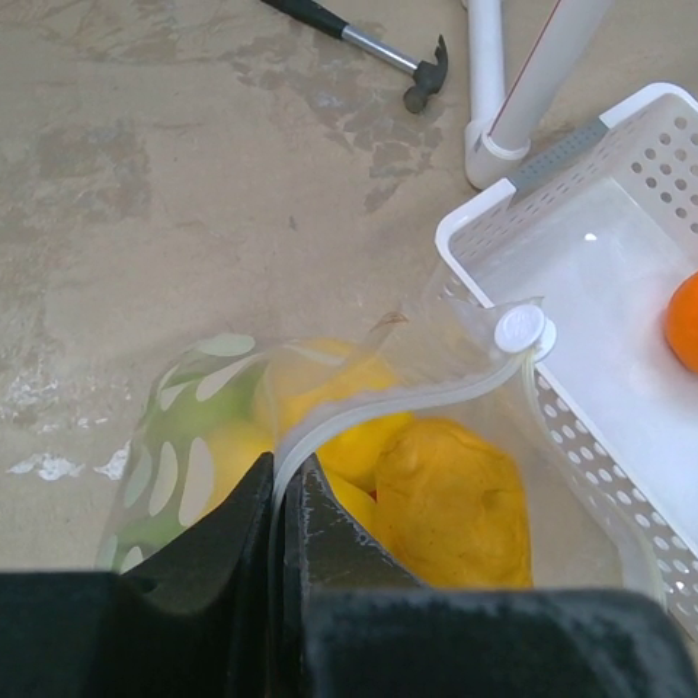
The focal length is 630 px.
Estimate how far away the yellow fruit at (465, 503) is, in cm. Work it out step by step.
Real size ≈ 5.3 cm
Endpoints: (377, 503), (525, 503)
Apparent size = 525 - 377 = 148 px
Distance from the camera = focal length · real size / apparent size = 630 · 5.3 / 148 = 22.6 cm
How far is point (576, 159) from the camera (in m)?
0.39
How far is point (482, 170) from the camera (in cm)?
42.7
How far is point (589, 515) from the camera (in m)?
0.38
